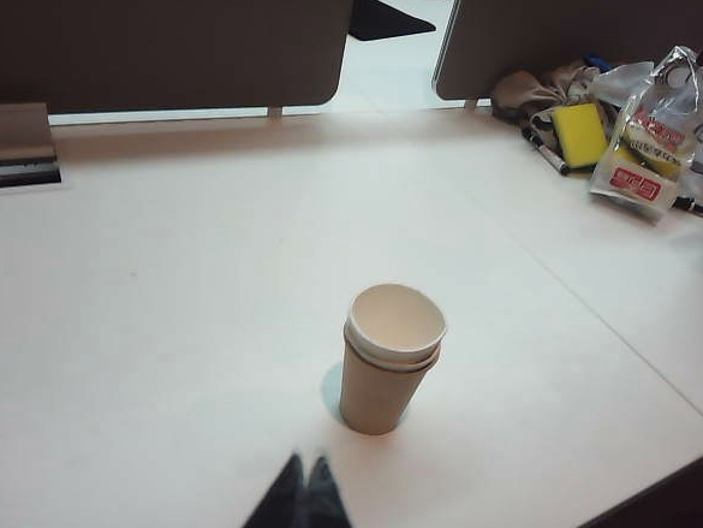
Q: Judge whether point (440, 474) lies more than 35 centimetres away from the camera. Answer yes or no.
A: Yes.
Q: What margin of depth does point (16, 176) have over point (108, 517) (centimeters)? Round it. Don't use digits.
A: Twenty-seven centimetres.
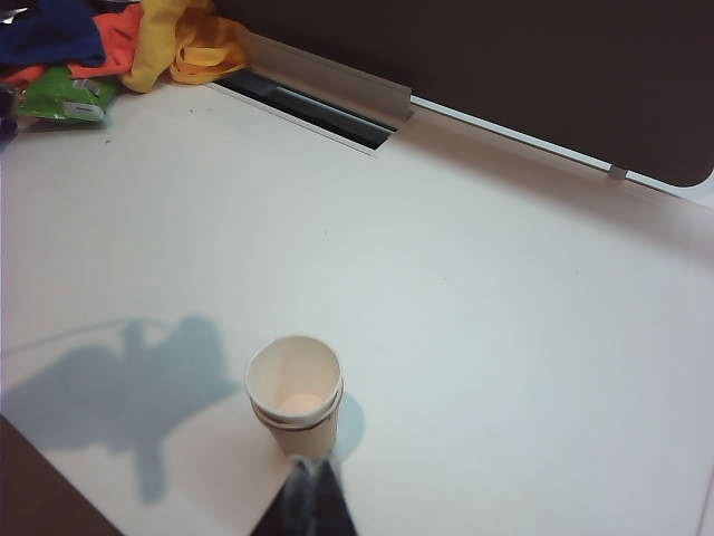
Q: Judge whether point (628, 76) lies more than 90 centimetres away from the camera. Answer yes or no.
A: No.
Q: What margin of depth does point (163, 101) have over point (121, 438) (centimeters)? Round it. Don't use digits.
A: Thirty-nine centimetres.
